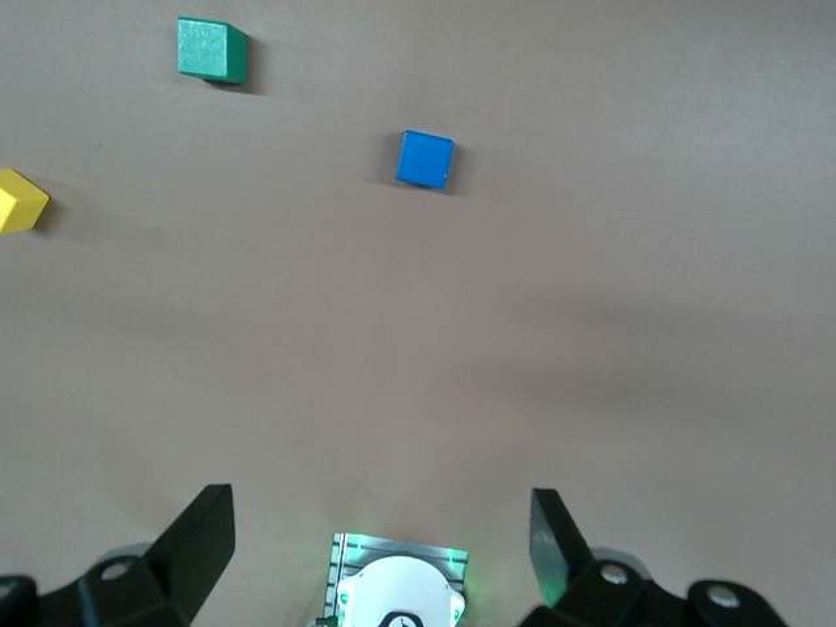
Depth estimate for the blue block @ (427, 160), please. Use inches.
20.0 in.
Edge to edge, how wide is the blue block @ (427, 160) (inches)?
2.1 in.
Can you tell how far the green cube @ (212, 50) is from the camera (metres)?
0.477 m.
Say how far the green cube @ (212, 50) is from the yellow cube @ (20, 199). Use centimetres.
26.9 cm.
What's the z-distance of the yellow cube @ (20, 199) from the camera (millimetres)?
535 mm.
